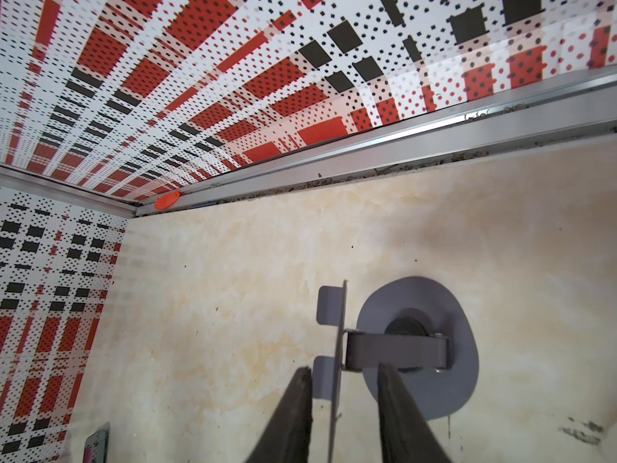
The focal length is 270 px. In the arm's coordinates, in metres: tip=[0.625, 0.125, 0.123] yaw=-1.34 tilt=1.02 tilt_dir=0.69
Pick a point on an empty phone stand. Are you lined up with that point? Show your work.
Empty phone stand: at (395, 347)
Spot straight below the gripper: (433, 373)
Error right in the image: about -0.004 m
Error up in the image: about 0.013 m
Image right, in the arm's axes = (cos(yaw), sin(yaw)) = (cos(-1.34), sin(-1.34)) = (0.229, -0.973)
Image up, in the arm's axes = (-sin(yaw), cos(yaw)) = (0.973, 0.229)
Move = error right * image right + error up * image up = -0.004 * (0.229, -0.973) + 0.013 * (0.973, 0.229) = (0.012, 0.007) m
Goal = tip + move = (0.625, 0.125) + (0.012, 0.007) = (0.637, 0.132) m
Distance to move = sqrt(0.012^2 + 0.007^2) = 0.014 m
Lined up (within 0.02 m)? 0.014 < 0.02, so yes
